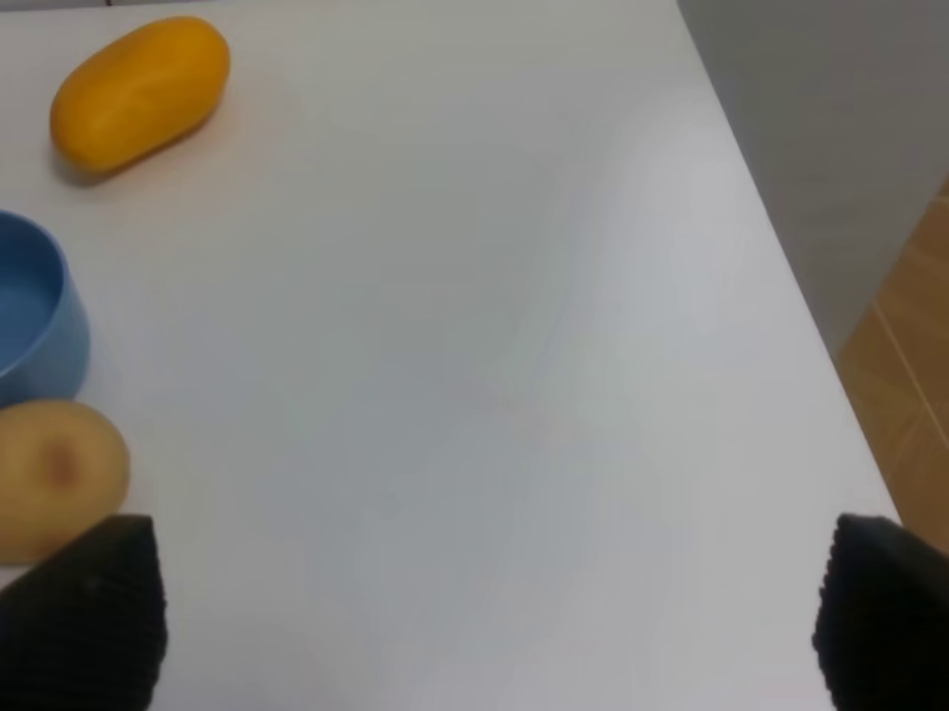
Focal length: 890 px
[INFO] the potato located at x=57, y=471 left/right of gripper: left
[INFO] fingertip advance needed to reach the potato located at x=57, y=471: 21 centimeters
